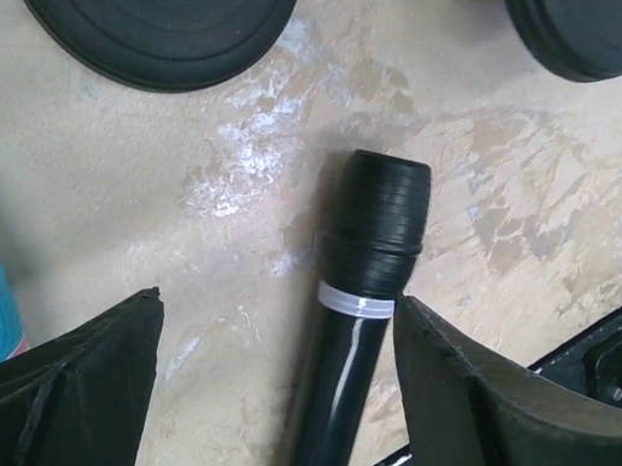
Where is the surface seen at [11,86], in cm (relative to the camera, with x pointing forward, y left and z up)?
(18.2, 10.6, 5.2)

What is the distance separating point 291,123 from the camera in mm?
234

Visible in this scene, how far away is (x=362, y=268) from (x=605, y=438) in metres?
0.171

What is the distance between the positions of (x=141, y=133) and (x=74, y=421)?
140 millimetres

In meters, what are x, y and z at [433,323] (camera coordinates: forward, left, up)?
(0.117, -0.027, -0.020)

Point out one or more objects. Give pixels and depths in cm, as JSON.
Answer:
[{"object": "black microphone", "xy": [357, 309], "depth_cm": 22.8}]

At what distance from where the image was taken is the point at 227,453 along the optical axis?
0.843 feet

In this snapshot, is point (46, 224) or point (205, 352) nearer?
point (46, 224)

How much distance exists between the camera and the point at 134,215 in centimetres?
21.2

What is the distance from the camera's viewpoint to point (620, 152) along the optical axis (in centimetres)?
34.6

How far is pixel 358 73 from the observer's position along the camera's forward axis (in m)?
0.244

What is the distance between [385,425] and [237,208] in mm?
158

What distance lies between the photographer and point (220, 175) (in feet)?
0.736

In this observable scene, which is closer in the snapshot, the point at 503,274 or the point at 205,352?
the point at 205,352

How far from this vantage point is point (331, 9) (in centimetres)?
23.1

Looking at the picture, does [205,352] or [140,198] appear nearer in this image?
[140,198]

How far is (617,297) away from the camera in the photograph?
38.1 centimetres
